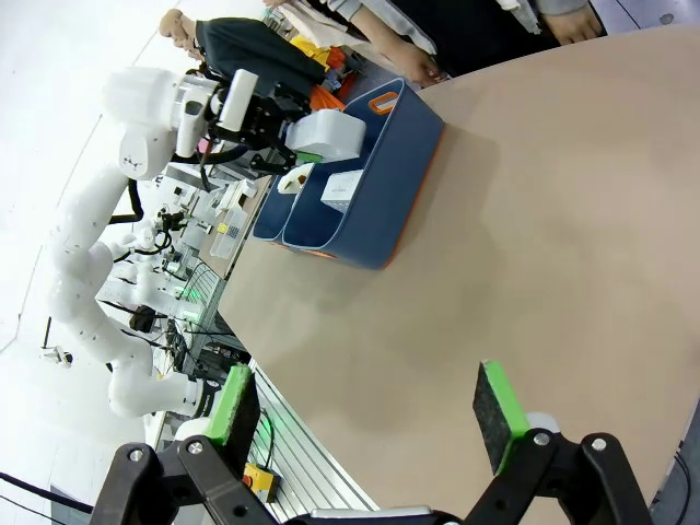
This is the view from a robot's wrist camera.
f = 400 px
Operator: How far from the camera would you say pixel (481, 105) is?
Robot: 50.9 cm
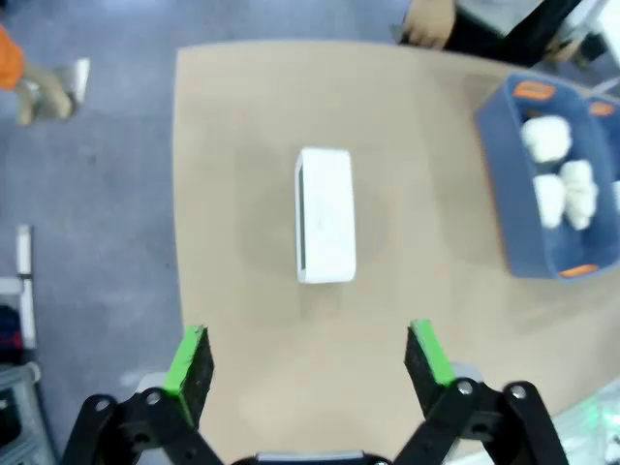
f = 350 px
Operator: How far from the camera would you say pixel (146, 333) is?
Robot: 118.2 cm
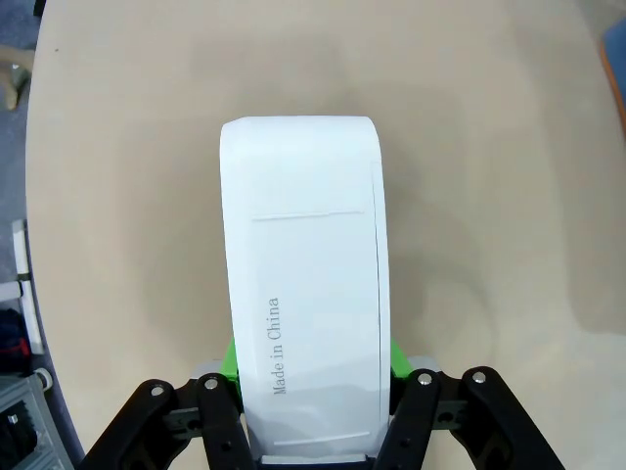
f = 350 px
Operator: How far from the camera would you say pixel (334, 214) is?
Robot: 10.7 cm
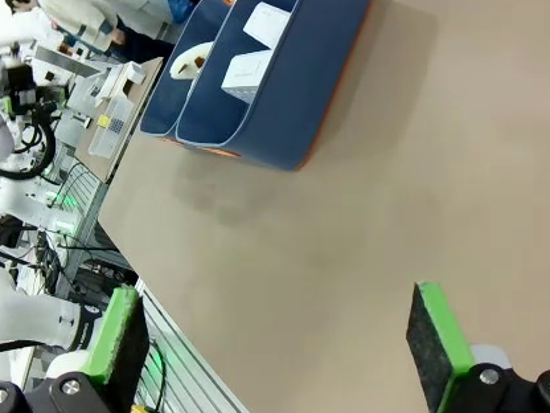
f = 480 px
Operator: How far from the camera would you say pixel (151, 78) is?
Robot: 201.3 cm
